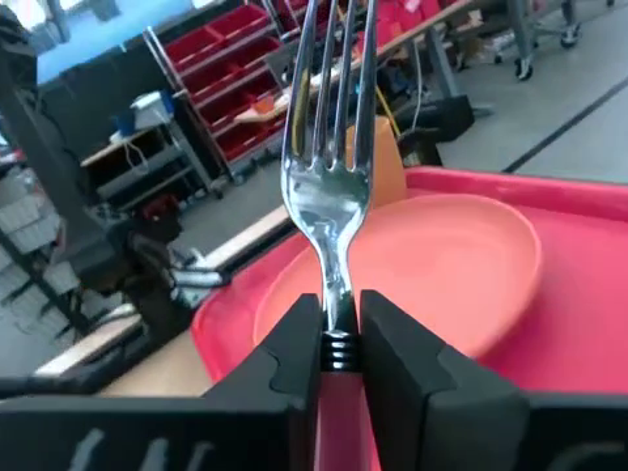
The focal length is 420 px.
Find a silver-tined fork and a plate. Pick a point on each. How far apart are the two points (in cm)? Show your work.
Silver-tined fork: at (325, 189), depth ≈ 11.7 cm
Plate: at (448, 247), depth ≈ 38.3 cm
Offset across the image ≈ 13.5 cm
Depth offset = 38.3 − 11.7 = 26.6 cm
Straight-line distance = √(offset across the image² + depth offset²) = √(13.5² + 26.6²) = 29.8 cm
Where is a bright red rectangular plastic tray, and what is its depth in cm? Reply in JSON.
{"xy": [607, 338], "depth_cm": 25.8}
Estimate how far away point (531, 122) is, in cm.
249.7
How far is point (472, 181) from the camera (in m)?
0.459
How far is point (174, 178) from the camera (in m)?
3.908
